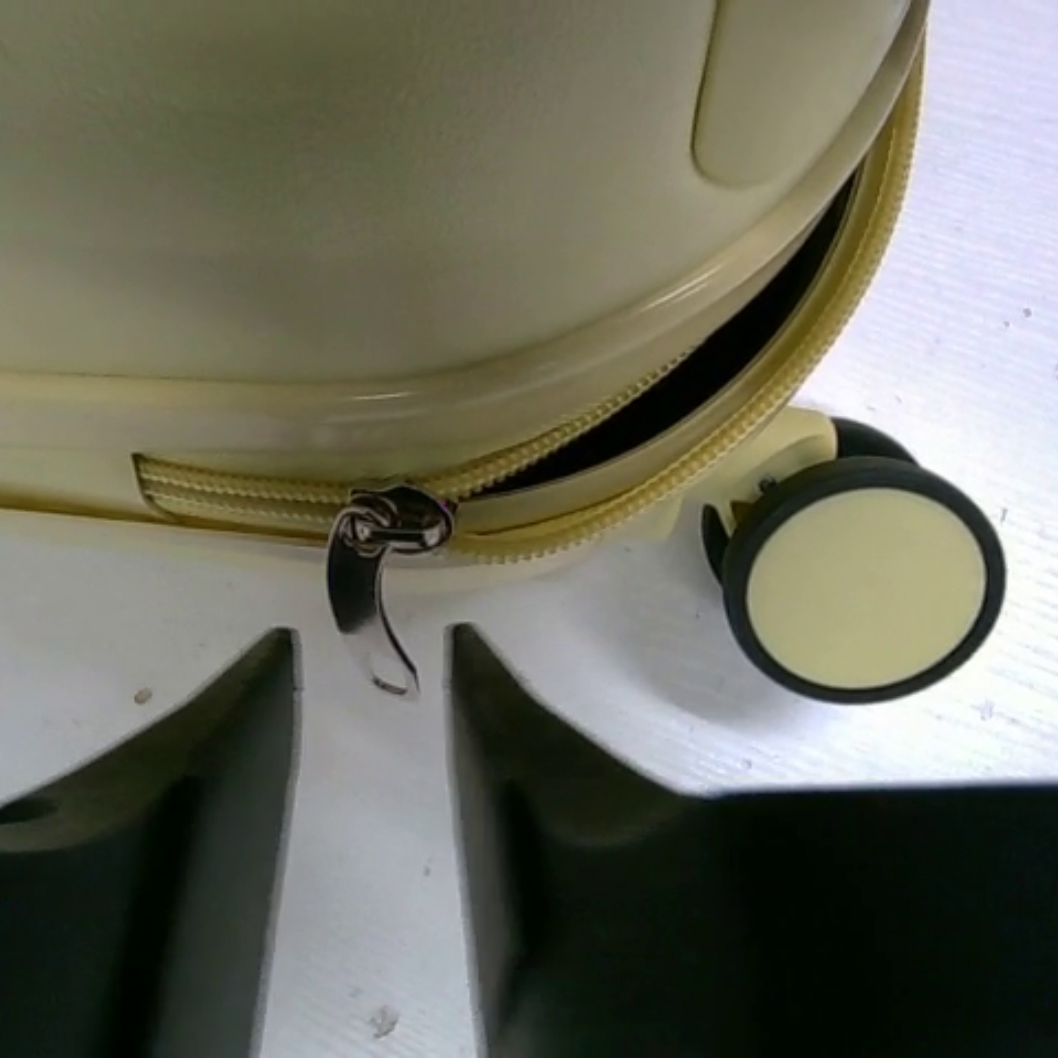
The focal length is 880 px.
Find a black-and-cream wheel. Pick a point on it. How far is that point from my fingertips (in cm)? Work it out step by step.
Where the fingertips would meet: at (372, 648), depth ~ 14.9 cm
Black-and-cream wheel: at (862, 571), depth ~ 18.4 cm
Ahead = object depth - fingertip depth = 18.4 - 14.9 = 3.5 cm
Right of the fingertips ~ 10.3 cm
Down from the fingertips ~ -1.1 cm
Total distance = sqrt(ahead**2 + right**2 + down**2) = sqrt(3.5**2 + 10.3**2 + (-1.1)**2) = 10.9 cm
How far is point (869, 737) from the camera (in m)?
0.22
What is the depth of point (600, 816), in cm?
7.0
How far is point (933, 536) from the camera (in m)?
0.18
